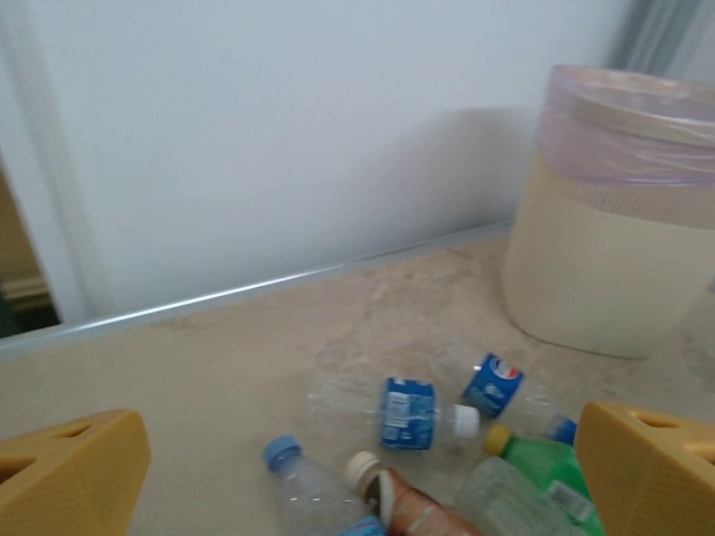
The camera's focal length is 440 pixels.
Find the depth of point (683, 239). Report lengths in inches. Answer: 17.6 in
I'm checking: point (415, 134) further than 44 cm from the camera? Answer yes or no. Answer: yes
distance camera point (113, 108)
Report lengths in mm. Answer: 488 mm
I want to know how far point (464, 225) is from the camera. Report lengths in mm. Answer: 891 mm
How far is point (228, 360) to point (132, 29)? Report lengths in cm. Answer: 37.2 cm
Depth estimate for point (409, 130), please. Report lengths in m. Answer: 0.698 m
